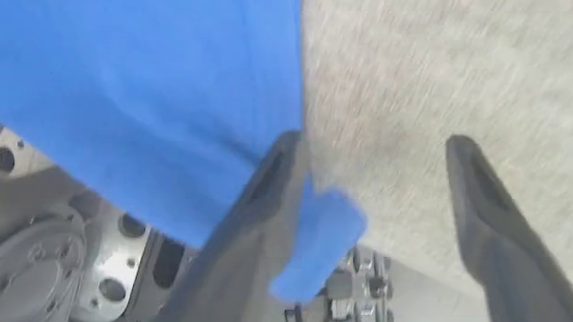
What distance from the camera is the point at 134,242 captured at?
43.1cm

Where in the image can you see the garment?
(313,232)

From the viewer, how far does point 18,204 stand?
363 mm

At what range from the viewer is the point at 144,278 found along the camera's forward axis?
0.447 m

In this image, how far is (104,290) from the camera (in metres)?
0.459

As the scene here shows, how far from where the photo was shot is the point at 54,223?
0.376 m

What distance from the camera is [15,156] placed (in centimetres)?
43.4

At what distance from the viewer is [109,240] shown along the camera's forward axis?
0.437 meters
